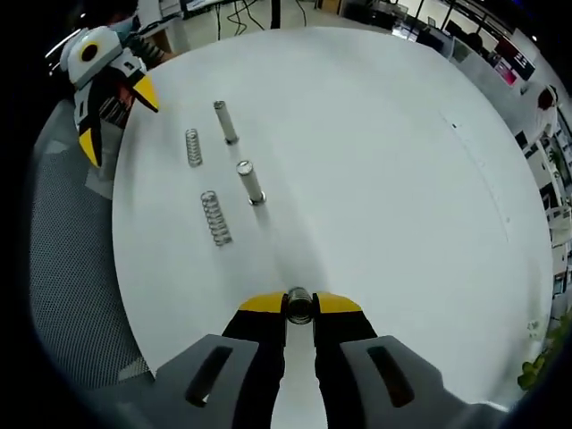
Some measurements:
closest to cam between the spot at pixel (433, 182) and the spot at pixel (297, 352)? spot at pixel (297, 352)
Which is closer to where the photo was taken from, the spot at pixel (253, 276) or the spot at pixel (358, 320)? spot at pixel (358, 320)
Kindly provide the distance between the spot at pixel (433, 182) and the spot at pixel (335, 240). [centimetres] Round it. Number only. 16
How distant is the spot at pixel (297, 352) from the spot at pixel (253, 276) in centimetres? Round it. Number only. 8
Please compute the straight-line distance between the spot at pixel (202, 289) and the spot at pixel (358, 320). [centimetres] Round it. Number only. 14
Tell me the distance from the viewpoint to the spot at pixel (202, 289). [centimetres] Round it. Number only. 15
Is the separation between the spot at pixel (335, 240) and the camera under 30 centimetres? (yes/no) Yes.
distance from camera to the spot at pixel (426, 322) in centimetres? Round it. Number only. 14
